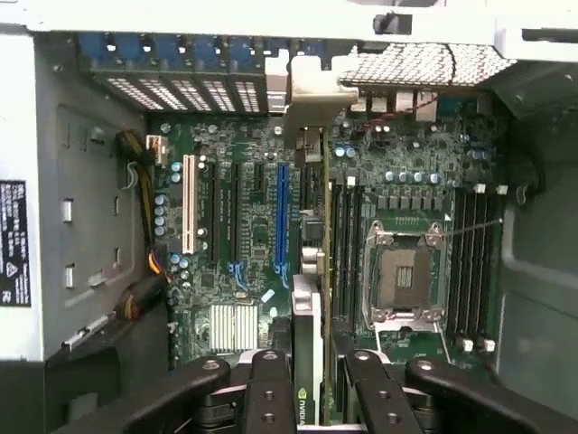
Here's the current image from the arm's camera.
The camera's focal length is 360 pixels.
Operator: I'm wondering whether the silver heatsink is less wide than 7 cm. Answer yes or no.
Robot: Yes.
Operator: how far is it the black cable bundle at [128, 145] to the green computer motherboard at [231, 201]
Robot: 10.2 cm.
